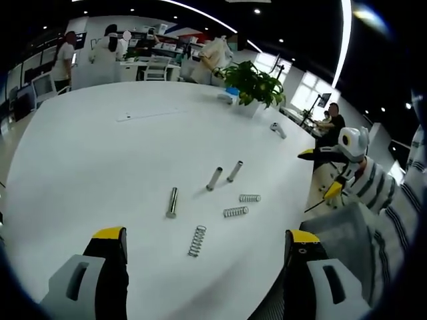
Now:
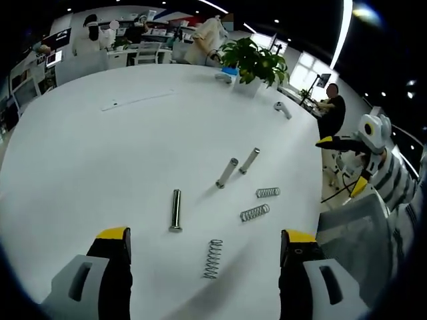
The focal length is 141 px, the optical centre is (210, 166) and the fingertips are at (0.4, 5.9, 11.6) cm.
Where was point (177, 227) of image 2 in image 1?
[173, 212]
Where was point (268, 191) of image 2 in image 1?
[250, 197]
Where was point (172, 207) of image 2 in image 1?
[170, 199]
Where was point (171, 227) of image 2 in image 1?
[168, 212]
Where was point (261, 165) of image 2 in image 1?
[248, 176]
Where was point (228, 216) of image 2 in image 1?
[214, 212]
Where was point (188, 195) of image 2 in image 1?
[184, 193]
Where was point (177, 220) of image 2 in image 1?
[173, 208]
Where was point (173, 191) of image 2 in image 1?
[172, 188]
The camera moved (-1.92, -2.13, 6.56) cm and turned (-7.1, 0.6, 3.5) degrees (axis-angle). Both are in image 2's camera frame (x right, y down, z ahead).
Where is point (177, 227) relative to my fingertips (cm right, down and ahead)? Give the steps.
Match in image 1: (173, 212)
Lens distortion: small
Without the rotation = (173, 212) rotated by (7.1, -0.6, -3.5) degrees = (175, 196)
Shift in y = 196 - 227 = -31 px
Pixels from centre = 196 - 166 = 30 px
Depth = (focal length * move down - pixels from centre * move ahead) / shift = (141 * (-2.13) - 30 * 6.56) / (-31) = (-300.33 - 196.8) / (-31) = -497.13 / (-31) = 16.0 cm
Right of the camera ≈ -4.0 cm
Down from the camera ≈ 7.5 cm
From the fingertips = (right, down, depth) - fingertips = (-4.0, 7.5, 16.0) - (0.4, 5.9, 11.6) = (-4.4, 1.6, 4.4) cm
Would the fingertips close on that exact spot? no
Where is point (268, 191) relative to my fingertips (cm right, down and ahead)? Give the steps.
Match in image 1: (250, 197)
Lens distortion: too large to triangulate
Depth by eye ≈ 24.3 cm
Right of the camera ≈ 10.8 cm
Down from the camera ≈ 4.8 cm
From the fingertips = (right, down, depth) - fingertips = (10.8, 4.8, 24.3) - (0.4, 5.9, 11.6) = (10.4, -1.1, 12.7) cm
Would the fingertips close on that exact spot? no
